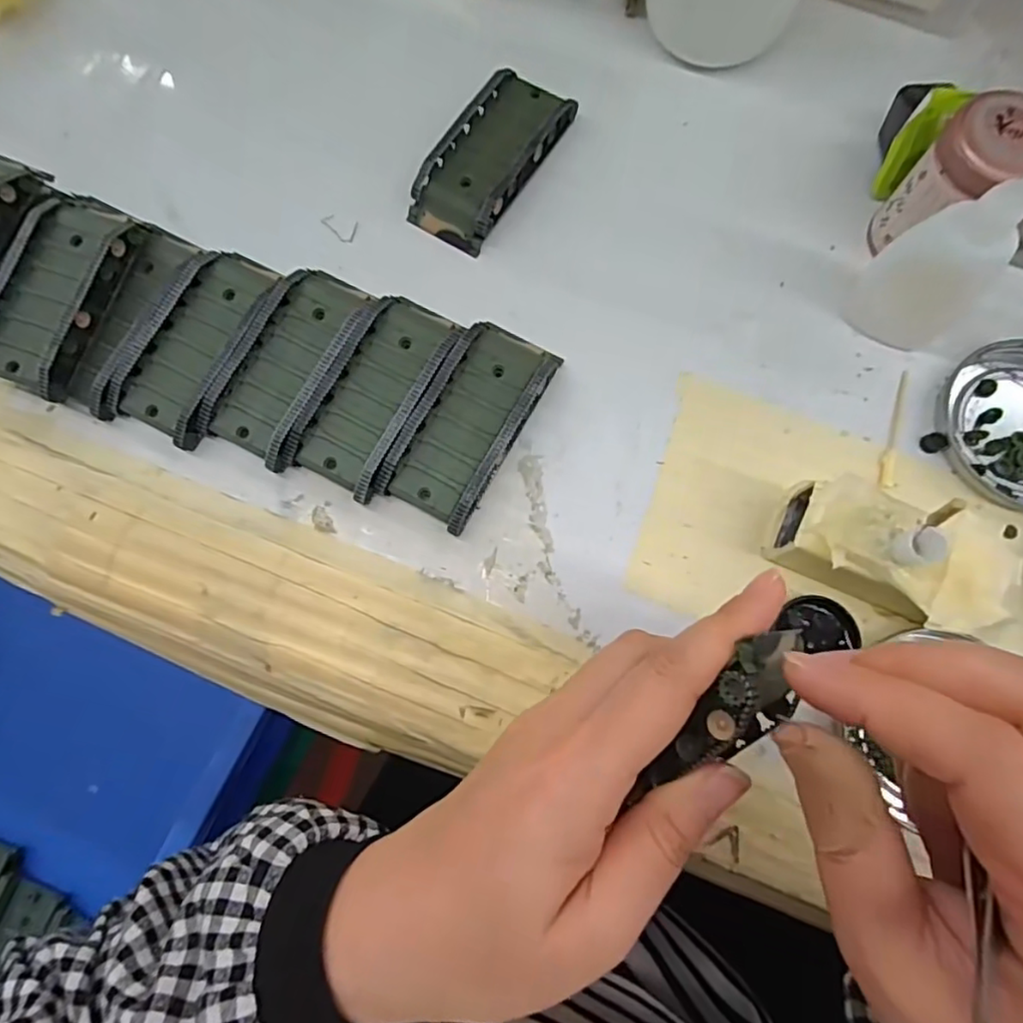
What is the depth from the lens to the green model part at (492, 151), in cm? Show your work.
Edges: (537, 87), (433, 235)
True size parallel to the image plane ≈ 9.3 cm
Size in the image = √((537 - 433)² + (235 - 87)²) = 181 px
Focal length ≈ 610 px
Depth = focal length × true size / size in the image = 610 × 9.3 / 181 = 31.3 cm
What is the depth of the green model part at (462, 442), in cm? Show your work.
Edges: (519, 337), (417, 507)
True size parallel to the image plane ≈ 9.0 cm
Size in the image = √((519 - 417)² + (507 - 337)²) = 198 px
Depth = focal length × true size / size in the image = 610 × 9.0 / 198 = 27.7 cm
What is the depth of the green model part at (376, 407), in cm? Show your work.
Edges: (428, 311), (328, 478)
True size parallel to the image plane ≈ 9.0 cm
Size in the image = √((428 - 328)² + (478 - 311)²) = 195 px
Depth = focal length × true size / size in the image = 610 × 9.0 / 195 = 28.2 cm
